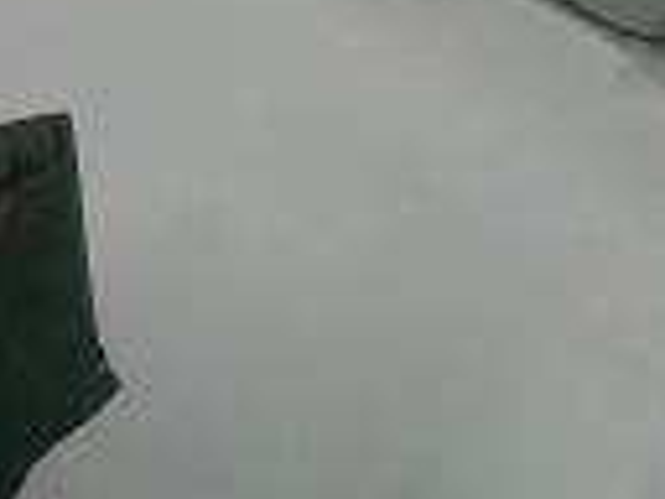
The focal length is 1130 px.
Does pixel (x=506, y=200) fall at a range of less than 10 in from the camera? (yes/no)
Yes.
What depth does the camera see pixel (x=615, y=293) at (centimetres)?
About 15.5 cm.
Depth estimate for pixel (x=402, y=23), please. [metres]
About 0.189 m.
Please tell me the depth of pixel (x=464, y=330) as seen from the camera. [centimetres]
About 15.1 cm.
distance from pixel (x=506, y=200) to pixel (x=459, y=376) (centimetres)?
About 3.1 cm.
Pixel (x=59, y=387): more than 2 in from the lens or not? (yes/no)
Yes.
